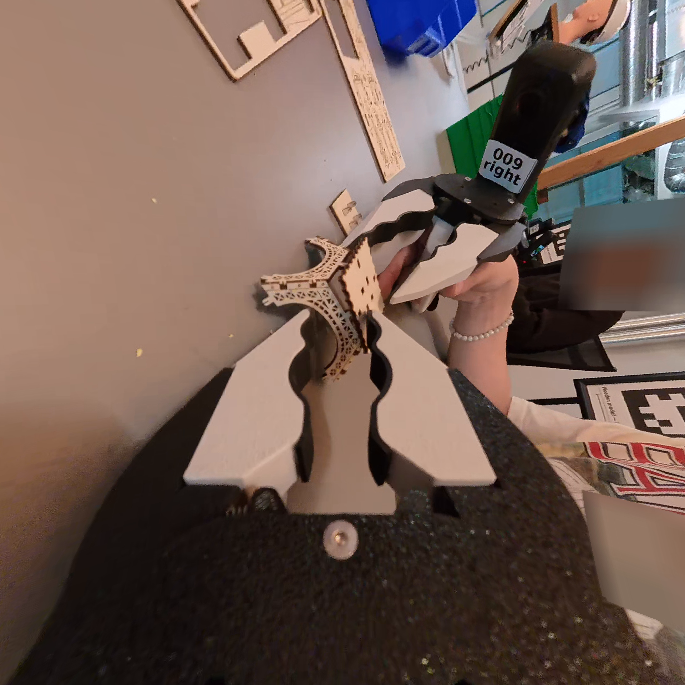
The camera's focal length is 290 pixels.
Q: At what distance from the camera does the spot at 259,140 appear, in meters? Just the number.
A: 0.157
Q: How far is the spot at 259,140 away from the spot at 593,145, in meters? Just the number.
A: 6.746
Q: How much more remote from the camera is the spot at 467,14 than the spot at 79,93, in meters? Just the number.
A: 0.345
Q: is the spot at 352,422 behind the spot at 593,145 depth-wise
A: no
Q: Is the spot at 658,99 more distant from the camera than 2 m?
A: yes
Q: Tell me the distance from the camera to the spot at 605,183. I need it in meters. Just the number.
A: 4.970
